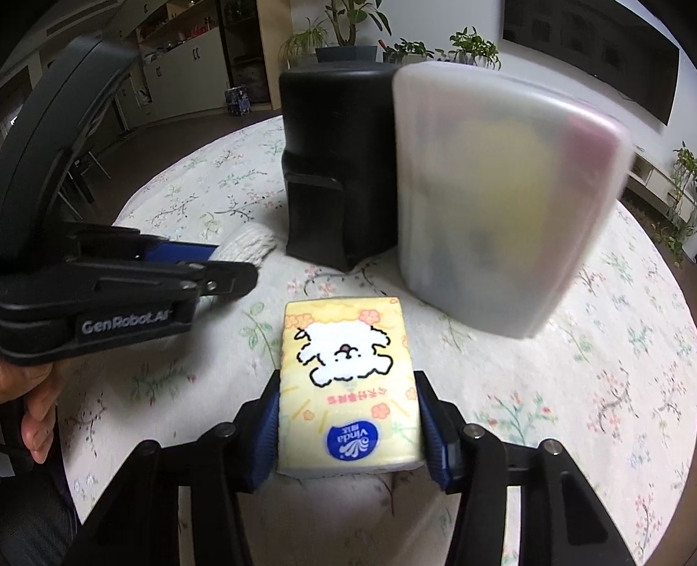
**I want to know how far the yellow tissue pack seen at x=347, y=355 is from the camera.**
The picture puts the yellow tissue pack seen at x=347, y=355 at a depth of 10.5cm.

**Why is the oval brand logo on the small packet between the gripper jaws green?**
It's blue, not green.

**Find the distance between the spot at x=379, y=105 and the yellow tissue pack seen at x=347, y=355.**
In the real scene, the spot at x=379, y=105 and the yellow tissue pack seen at x=347, y=355 are separated by 11.6cm, point to point.

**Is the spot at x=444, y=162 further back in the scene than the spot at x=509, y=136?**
yes

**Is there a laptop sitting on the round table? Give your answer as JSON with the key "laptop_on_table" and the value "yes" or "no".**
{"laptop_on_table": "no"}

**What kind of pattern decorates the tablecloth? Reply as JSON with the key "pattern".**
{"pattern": "floral"}

